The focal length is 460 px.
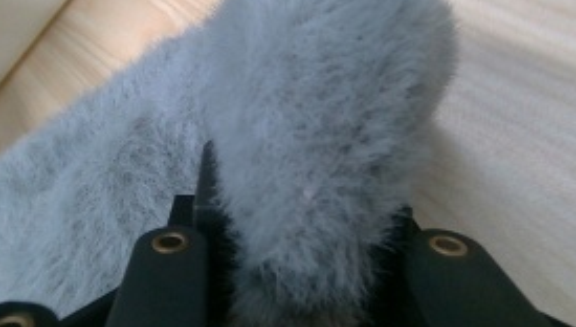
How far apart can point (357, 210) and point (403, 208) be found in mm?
11

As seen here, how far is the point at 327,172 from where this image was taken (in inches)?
2.87

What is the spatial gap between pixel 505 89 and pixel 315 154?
10.3 centimetres

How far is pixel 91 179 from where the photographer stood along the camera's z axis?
0.15 meters

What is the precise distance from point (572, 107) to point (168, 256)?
5.06 inches

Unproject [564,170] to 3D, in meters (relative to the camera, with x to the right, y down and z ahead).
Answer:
(0.077, 0.002, 0.138)

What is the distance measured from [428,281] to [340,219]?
15mm

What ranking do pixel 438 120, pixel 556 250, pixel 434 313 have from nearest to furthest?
pixel 434 313
pixel 556 250
pixel 438 120

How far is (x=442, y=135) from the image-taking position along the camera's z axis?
15.4 cm

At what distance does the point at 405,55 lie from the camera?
0.07 metres

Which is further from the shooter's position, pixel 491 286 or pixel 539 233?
pixel 539 233

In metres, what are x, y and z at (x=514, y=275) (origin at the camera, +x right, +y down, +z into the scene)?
(0.061, 0.030, 0.134)

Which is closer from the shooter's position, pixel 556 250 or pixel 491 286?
pixel 491 286

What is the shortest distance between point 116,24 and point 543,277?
224 mm

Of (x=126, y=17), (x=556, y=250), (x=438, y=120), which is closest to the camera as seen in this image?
(x=556, y=250)

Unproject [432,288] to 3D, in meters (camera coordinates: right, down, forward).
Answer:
(0.020, 0.017, 0.067)

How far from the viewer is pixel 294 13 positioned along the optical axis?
78mm

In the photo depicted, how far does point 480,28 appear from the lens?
0.16m

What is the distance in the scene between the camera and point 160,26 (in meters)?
0.23

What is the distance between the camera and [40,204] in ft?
0.51

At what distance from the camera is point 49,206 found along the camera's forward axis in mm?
154

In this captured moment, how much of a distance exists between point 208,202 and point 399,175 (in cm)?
3.3

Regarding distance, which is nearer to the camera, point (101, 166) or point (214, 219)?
point (214, 219)
